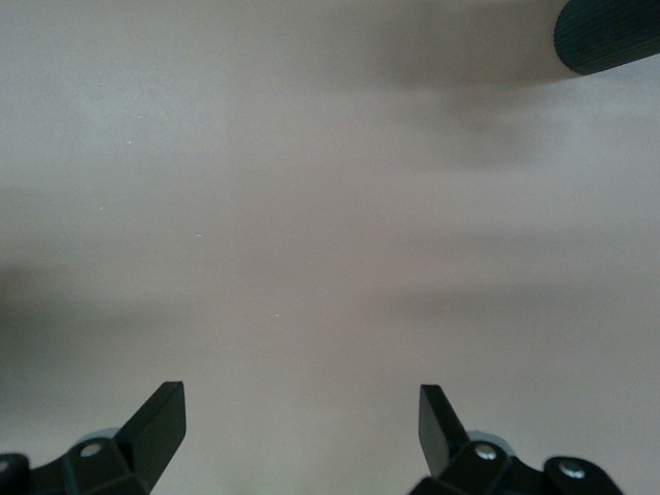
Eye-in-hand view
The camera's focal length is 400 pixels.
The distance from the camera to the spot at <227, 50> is 47.9 centimeters.
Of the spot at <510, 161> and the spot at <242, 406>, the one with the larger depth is the spot at <242, 406>.
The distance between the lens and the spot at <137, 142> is 50.3 centimeters.
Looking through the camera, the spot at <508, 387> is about 59.2 centimeters away.
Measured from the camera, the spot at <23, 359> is 57.3 centimeters away.
